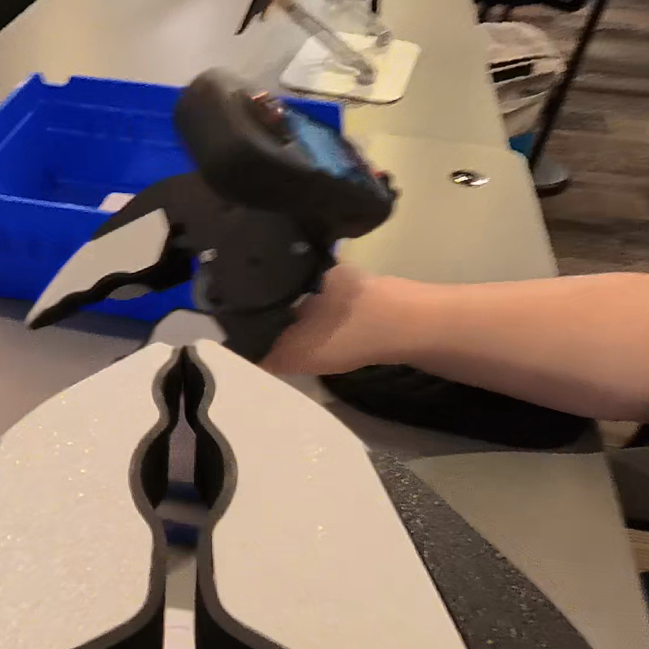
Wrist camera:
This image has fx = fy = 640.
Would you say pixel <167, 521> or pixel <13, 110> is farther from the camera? Pixel <13, 110>
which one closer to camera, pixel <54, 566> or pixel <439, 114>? Pixel <54, 566>
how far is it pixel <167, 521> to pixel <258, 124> Approximately 227 millimeters
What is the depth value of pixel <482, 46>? Approximately 1129 millimeters
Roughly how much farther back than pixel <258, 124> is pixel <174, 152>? Approximately 377 millimeters
